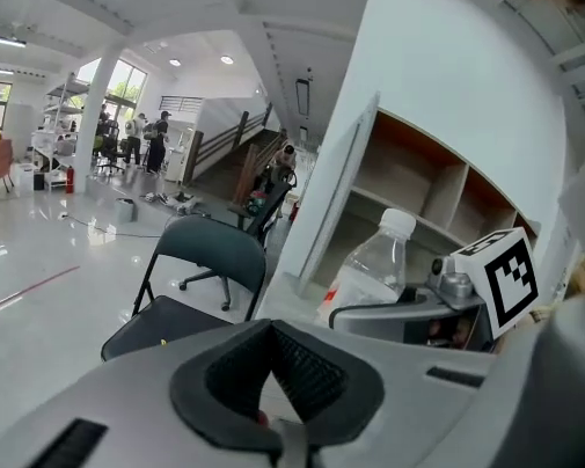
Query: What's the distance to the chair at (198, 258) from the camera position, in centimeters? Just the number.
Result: 58.5
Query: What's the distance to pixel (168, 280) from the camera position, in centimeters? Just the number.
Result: 118.7
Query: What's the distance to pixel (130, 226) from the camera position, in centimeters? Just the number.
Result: 158.2
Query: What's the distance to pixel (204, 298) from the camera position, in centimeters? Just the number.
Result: 118.8
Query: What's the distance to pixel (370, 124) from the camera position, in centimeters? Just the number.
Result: 37.2
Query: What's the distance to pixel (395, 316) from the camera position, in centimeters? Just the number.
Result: 11.7
